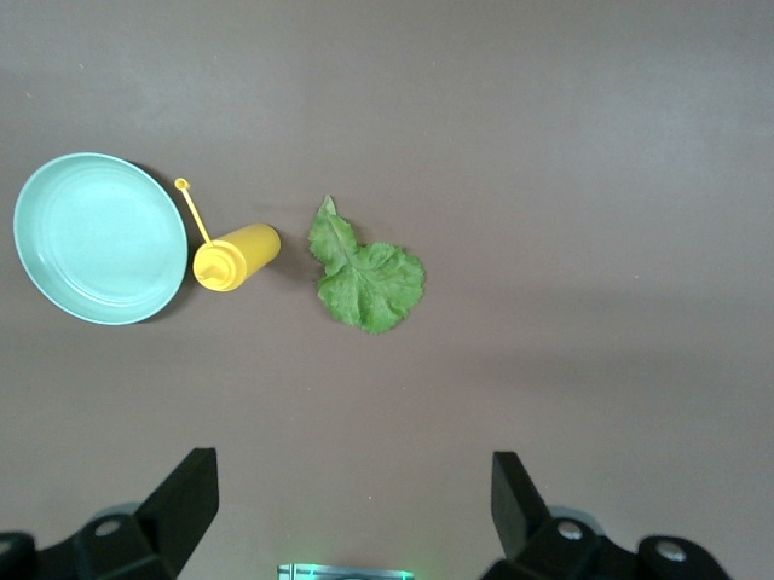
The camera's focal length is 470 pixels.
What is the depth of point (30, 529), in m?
0.661
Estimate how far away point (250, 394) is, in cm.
60.2
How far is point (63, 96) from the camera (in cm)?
51.7
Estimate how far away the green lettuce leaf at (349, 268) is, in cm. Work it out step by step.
Actual span ≈ 14.3 cm
Edge pixels: (310, 241), (409, 310)
Span in the image = sqrt((409 - 310)^2 + (310 - 241)^2) = 121 px
Depth = focal length * actual span / span in the image = 470 * 14.3 / 121 = 55.5 cm
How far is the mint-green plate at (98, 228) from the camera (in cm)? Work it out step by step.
Actual span ≈ 19.6 cm
Edge pixels: (15, 239), (185, 239)
Span in the image = 185 - 15 = 170 px
Depth = focal length * actual span / span in the image = 470 * 19.6 / 170 = 54.2 cm
